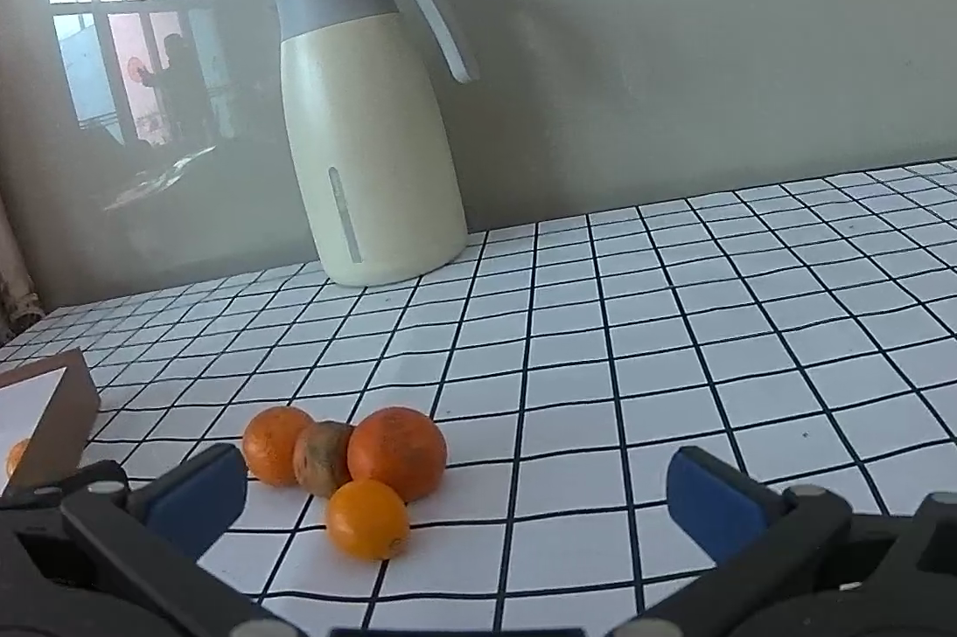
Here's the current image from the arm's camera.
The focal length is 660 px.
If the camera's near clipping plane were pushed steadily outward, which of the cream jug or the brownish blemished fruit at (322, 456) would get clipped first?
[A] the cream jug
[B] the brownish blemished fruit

B

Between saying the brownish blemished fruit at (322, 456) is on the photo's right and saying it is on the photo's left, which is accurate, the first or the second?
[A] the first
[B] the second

B

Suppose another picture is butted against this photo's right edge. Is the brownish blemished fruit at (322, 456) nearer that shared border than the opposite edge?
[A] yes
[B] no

B

